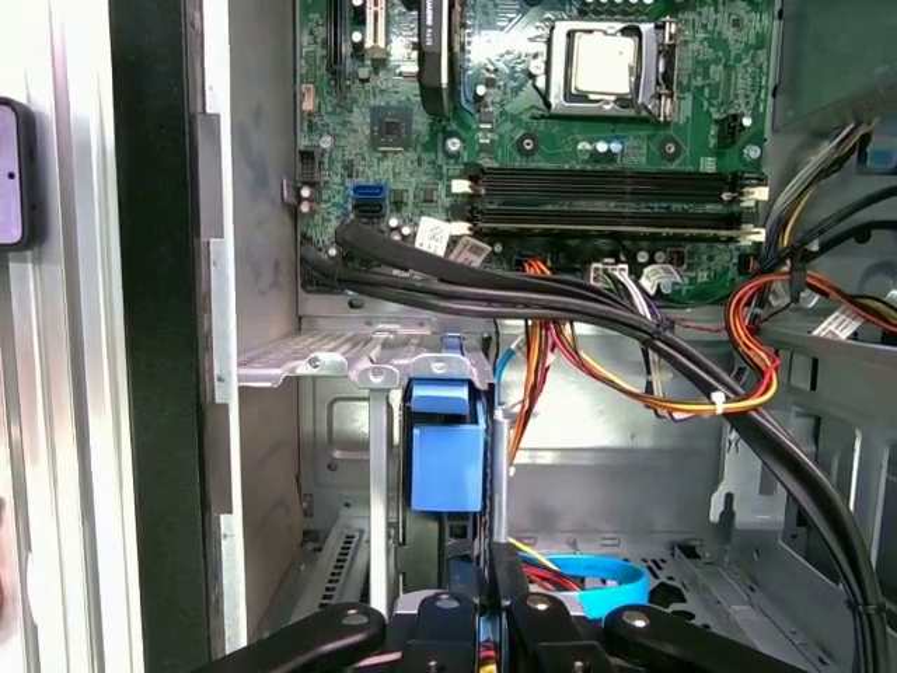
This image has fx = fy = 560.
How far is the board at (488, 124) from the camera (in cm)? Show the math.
Actual size ~ 24.4 cm
Edge pixels: (297, 124), (765, 124)
Size in the image = 765 - 297 = 468 px
Depth = focal length * actual size / size in the image = 560 * 24.4 / 468 = 29.2 cm
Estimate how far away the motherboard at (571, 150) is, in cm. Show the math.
Actual size ~ 24.0 cm
Edge pixels: (299, 150), (763, 150)
Size in the image = 763 - 299 = 464 px
Depth = focal length * actual size / size in the image = 560 * 24.0 / 464 = 29.0 cm
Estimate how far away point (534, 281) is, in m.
0.23
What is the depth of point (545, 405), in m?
0.32
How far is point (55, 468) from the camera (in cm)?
32.7
